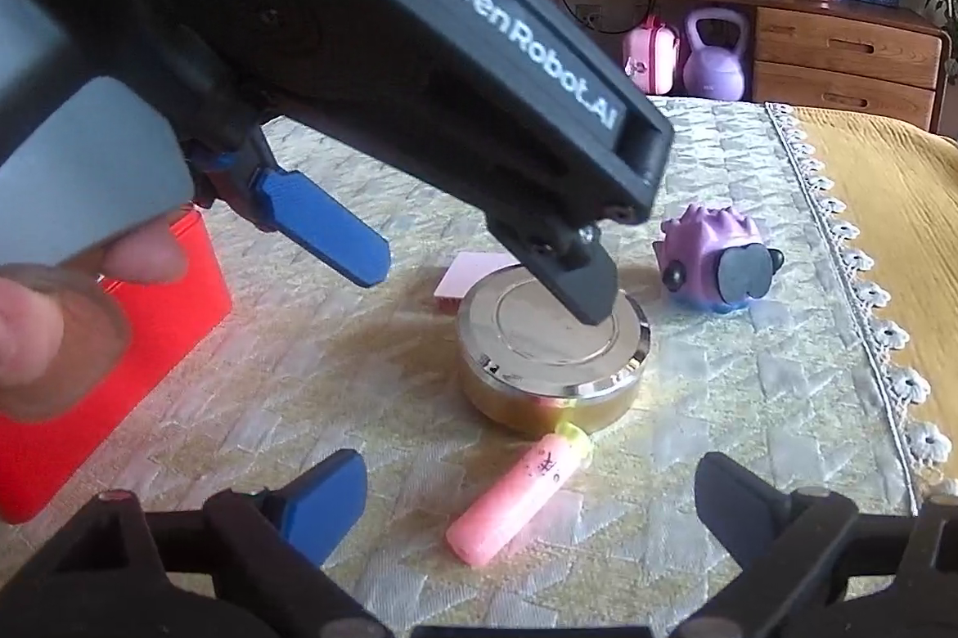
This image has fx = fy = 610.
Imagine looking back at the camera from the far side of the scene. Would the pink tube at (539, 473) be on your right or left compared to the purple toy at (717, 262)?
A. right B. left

A

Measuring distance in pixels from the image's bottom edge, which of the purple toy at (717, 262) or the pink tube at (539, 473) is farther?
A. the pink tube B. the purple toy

B

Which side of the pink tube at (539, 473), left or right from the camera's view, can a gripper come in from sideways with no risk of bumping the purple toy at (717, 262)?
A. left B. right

A

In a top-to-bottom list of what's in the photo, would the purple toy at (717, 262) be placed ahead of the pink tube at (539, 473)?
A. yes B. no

A

